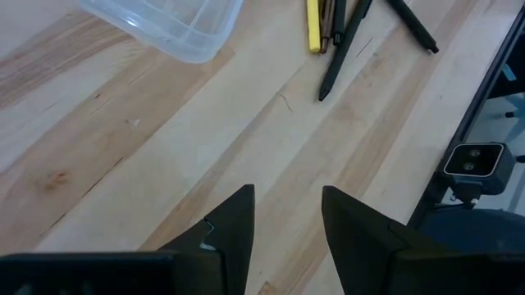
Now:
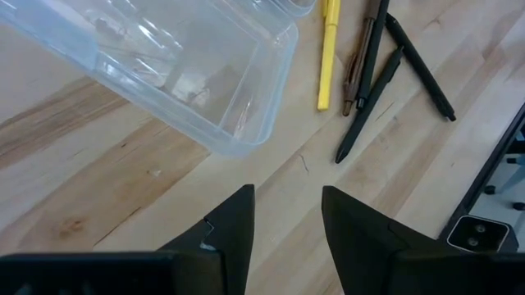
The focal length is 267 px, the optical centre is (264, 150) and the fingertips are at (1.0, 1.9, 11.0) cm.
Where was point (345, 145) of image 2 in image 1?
[326, 83]
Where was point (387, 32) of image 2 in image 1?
out of view
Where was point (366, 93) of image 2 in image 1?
[341, 27]
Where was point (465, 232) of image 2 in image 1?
[461, 159]
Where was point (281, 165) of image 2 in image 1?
[263, 107]
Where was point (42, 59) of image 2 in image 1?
out of view
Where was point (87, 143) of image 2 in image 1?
[59, 96]
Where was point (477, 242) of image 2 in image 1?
[473, 166]
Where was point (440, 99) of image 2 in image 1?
[420, 31]
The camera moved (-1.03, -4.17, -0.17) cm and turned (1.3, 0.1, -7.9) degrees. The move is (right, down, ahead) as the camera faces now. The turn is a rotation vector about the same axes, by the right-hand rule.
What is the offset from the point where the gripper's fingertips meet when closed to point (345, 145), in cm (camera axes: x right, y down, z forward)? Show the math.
Same point in image 1: (326, 83)
Lens distortion: small
Corrected for the turn = (326, 83) rotated by (-1.3, -0.1, 7.9) degrees = (333, 98)
Disparity in y = 98 − 145 = -47 px
Pixels from centre = 98 − 150 = -52 px
Depth = (focal length × move down − pixels from centre × move ahead) / disparity = (267 × (-4.17) − (-52) × (-0.17)) / (-47) = (-1113.39 − 8.84) / (-47) = -1122.23 / (-47) = 23.9 cm
Right of the camera = (x − centre x) × depth / focal length = (345 − 264) × 23.9 / 267 = 7.3 cm
Down from the camera = (y − centre y) × depth / focal length = (145 − 150) × 23.9 / 267 = -0.4 cm
Offset = (right, down, depth) − fingertips = (7.3, -0.4, 23.9) − (1.0, 1.9, 11.0) = (6.3, -2.3, 12.9) cm
Would closing now pinch that exact spot? no
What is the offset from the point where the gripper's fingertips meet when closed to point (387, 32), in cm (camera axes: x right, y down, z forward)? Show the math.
Same point in image 1: out of view, so can't triangulate
Estimated depth ≈ 26.8 cm
Right of the camera ≈ 12.5 cm
Down from the camera ≈ -12.0 cm
Offset = (right, down, depth) − fingertips = (12.5, -12.0, 26.8) − (1.0, 1.9, 11.0) = (11.5, -13.9, 15.8) cm
Would closing now pinch that exact spot? no
